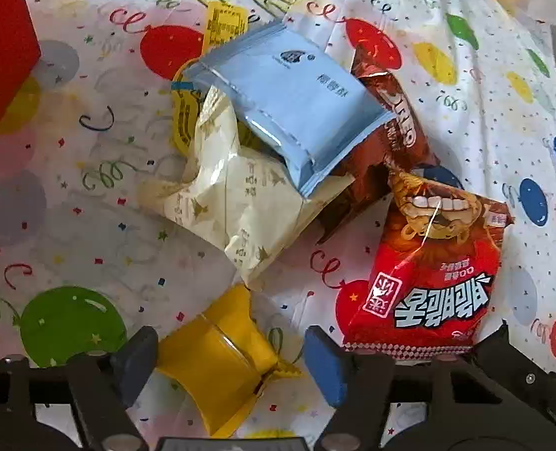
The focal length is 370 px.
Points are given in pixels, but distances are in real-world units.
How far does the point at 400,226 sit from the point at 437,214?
22 mm

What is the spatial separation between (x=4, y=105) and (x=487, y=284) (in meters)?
0.282

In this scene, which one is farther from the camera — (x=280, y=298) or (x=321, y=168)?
(x=280, y=298)

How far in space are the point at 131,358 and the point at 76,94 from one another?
149mm

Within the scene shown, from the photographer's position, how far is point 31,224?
149 millimetres

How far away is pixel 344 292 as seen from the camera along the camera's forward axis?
19.4cm

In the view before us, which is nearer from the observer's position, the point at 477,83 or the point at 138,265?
the point at 138,265

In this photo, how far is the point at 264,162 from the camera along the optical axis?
0.144 meters

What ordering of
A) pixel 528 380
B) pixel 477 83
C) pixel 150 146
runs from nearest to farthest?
pixel 528 380
pixel 150 146
pixel 477 83

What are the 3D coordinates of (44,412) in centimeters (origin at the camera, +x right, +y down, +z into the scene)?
(-10.1, 8.2, 12.5)

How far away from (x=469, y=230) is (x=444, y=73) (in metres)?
0.164

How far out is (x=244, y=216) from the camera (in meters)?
0.144

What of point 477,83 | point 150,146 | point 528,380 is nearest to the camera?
point 528,380

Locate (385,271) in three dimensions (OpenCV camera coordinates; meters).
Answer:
(0.054, 0.022, 0.181)

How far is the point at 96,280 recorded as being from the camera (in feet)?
0.507

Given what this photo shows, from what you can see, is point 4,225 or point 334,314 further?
point 334,314

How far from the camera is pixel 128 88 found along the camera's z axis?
0.181 metres

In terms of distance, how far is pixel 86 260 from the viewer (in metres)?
0.155

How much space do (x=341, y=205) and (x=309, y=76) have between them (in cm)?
6.2

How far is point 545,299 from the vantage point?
0.852 ft

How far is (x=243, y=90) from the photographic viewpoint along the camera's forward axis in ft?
0.501

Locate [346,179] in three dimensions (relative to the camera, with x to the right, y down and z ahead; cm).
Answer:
(3.0, -2.0, 16.1)
